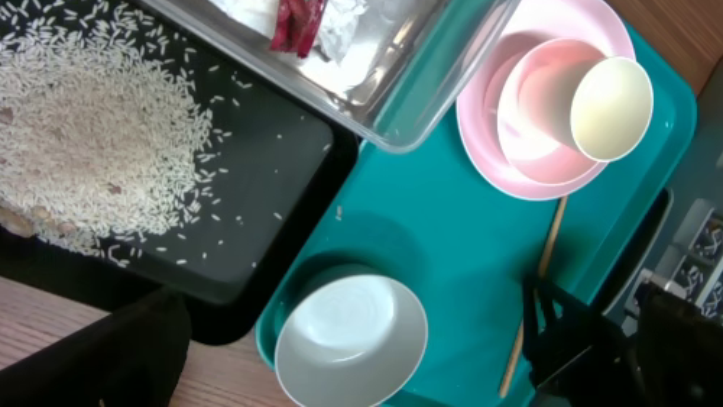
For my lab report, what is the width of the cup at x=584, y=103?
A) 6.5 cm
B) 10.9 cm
A
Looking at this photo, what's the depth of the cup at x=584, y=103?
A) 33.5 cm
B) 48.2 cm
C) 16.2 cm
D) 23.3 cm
A
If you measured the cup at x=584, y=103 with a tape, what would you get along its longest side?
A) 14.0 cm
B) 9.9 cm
B
